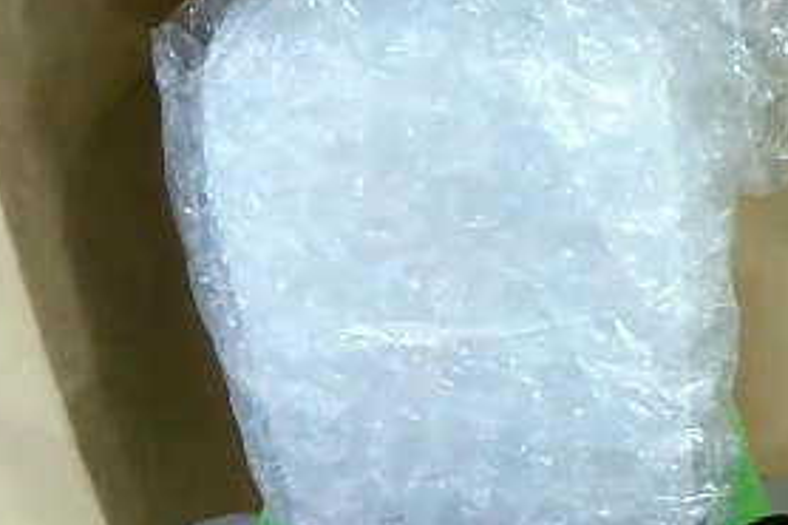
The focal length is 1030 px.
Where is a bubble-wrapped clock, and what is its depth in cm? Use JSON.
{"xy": [469, 322], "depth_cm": 9.6}
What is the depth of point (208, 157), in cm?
9.4
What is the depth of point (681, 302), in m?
0.097
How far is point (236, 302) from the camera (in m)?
0.098
